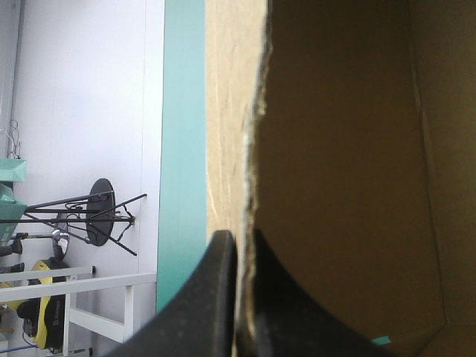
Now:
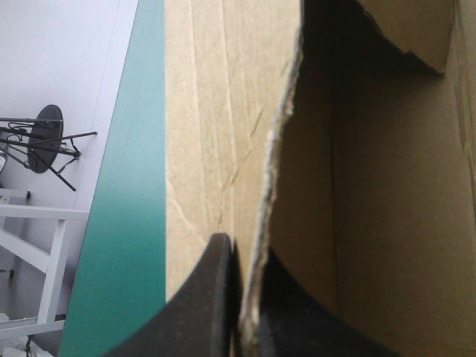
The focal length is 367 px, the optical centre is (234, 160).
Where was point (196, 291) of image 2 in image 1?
on the gripper
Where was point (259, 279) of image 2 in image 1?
on the gripper
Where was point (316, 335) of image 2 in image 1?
on the gripper
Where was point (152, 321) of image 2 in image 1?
on the gripper
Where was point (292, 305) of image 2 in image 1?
on the gripper
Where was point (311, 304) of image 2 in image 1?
on the gripper
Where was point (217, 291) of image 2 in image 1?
on the gripper
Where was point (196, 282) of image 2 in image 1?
on the gripper
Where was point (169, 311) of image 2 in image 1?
on the gripper
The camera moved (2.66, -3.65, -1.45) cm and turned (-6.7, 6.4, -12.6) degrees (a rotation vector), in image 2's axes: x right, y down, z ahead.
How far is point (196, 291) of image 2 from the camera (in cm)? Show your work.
Same point in image 1: it moves with the camera, so can't triangulate
Depth by eye ≈ 8.1 cm
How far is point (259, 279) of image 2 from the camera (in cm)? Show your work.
Same point in image 1: it moves with the camera, so can't triangulate
Depth by eye ≈ 8.5 cm
